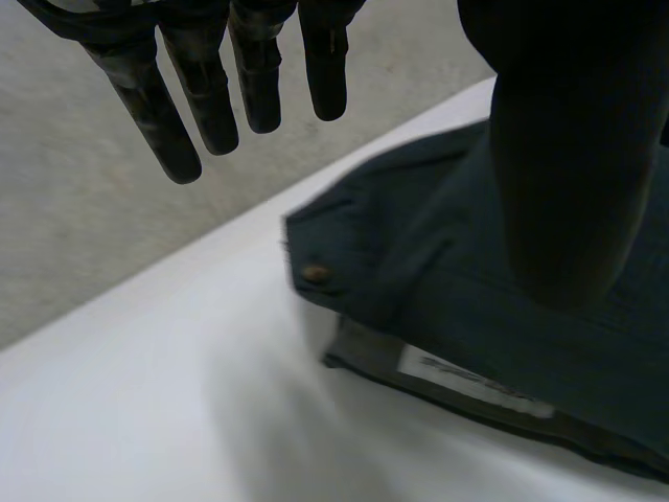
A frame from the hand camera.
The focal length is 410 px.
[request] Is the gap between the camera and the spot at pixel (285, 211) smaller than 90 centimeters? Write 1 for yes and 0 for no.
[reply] 1
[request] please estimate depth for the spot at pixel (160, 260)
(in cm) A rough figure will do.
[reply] 64
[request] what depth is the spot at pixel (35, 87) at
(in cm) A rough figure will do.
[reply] 52
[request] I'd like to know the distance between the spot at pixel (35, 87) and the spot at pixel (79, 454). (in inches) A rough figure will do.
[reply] 19
